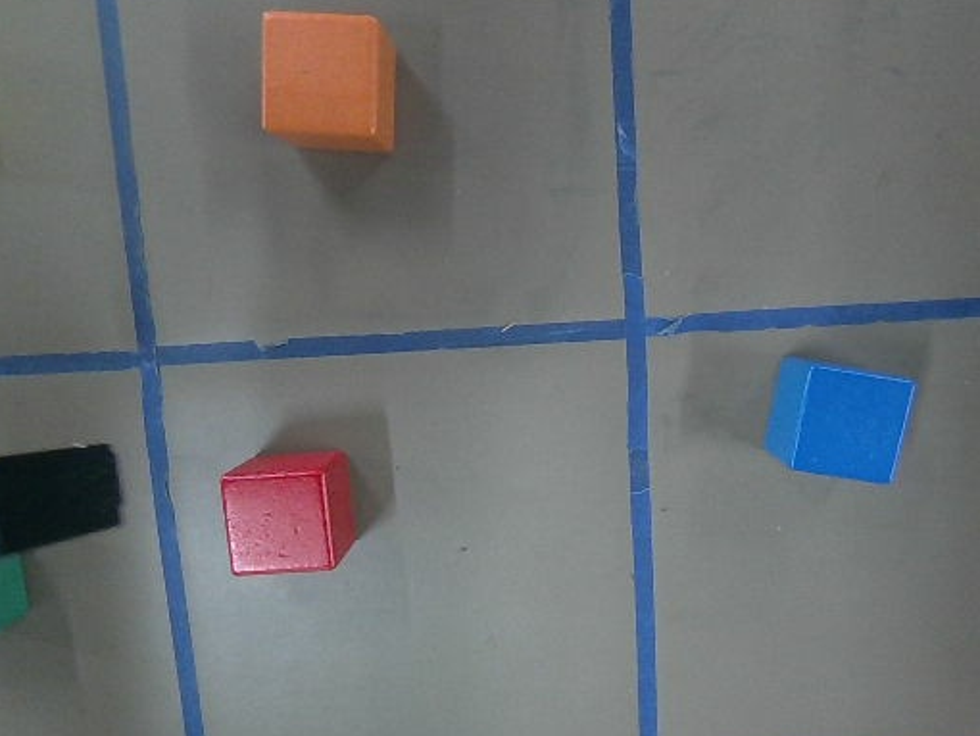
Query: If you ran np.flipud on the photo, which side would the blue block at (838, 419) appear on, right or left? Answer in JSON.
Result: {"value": "right"}
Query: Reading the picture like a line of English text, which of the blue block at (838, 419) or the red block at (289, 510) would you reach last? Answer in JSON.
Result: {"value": "the blue block"}
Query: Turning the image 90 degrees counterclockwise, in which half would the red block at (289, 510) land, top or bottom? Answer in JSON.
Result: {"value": "bottom"}
